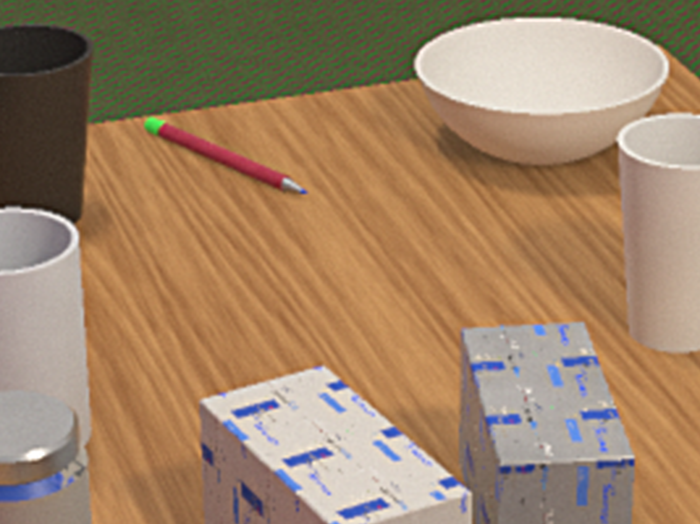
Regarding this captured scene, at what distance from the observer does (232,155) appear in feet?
5.271

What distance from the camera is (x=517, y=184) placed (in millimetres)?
1587

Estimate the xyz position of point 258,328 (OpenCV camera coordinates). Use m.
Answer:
(-0.050, 0.037, 1.422)

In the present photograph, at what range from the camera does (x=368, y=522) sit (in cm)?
110.8

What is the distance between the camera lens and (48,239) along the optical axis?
1303 millimetres

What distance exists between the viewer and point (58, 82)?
148.4 cm

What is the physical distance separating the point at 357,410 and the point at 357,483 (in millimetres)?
65

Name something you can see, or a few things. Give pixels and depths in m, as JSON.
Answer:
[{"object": "box", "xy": [546, 462], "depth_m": 1.145}, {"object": "pen", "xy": [221, 155], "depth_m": 1.611}]

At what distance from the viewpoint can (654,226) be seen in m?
1.358

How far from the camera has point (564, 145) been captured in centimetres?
157.4

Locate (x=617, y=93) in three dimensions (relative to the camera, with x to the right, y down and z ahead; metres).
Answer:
(0.170, -0.107, 1.660)

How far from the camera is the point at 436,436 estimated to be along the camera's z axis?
131.6 cm
